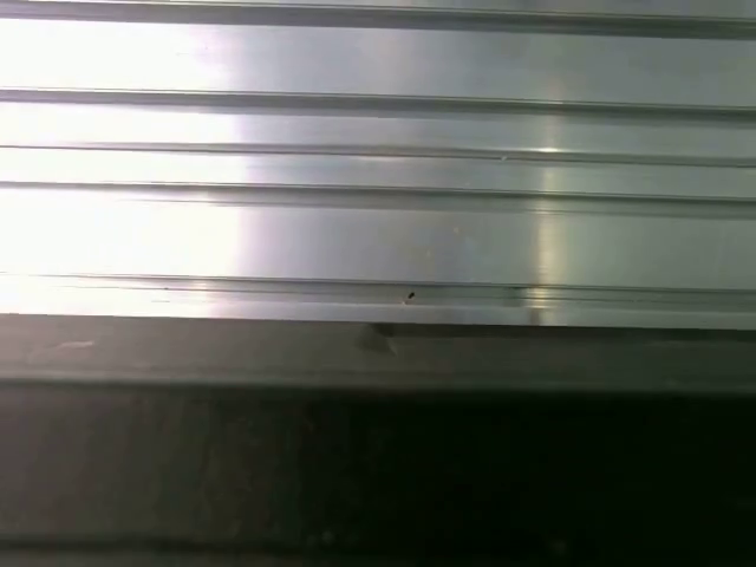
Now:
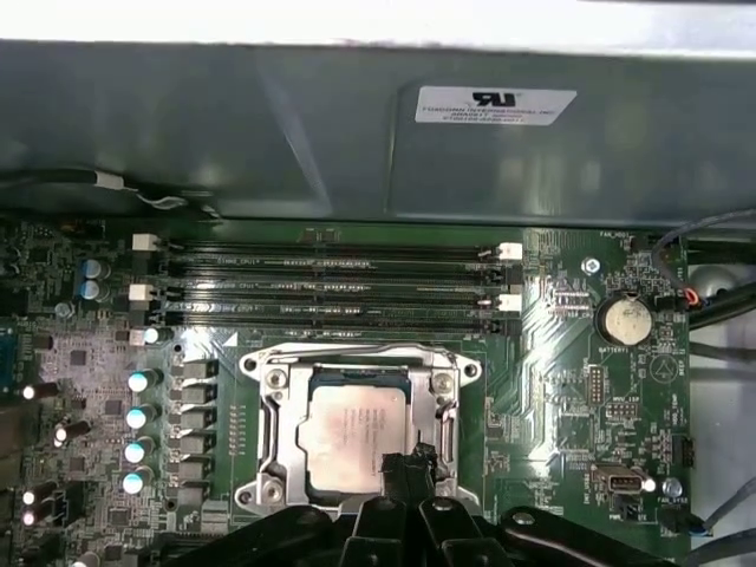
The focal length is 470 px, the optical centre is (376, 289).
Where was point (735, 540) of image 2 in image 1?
out of view
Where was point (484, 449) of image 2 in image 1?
out of view
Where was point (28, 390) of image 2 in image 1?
out of view
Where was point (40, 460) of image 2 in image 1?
out of view
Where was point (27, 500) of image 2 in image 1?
out of view
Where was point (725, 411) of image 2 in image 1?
out of view
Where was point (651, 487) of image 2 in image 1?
out of view
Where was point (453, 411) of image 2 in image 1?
out of view
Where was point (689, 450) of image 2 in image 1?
out of view
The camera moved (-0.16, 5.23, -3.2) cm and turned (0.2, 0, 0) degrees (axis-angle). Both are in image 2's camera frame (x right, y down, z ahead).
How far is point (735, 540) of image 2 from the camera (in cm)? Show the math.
In image 1: out of view, so can't triangulate
Depth ≈ 16.5 cm
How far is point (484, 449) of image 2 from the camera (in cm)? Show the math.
In image 1: out of view, so can't triangulate
Depth ≈ 20.1 cm
